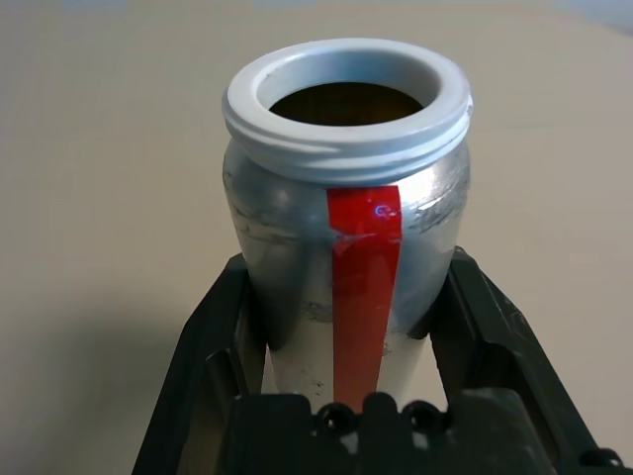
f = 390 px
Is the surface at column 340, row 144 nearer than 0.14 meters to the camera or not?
Yes

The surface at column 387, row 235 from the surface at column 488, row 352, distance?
0.033 meters

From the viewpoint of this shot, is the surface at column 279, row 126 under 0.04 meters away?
No

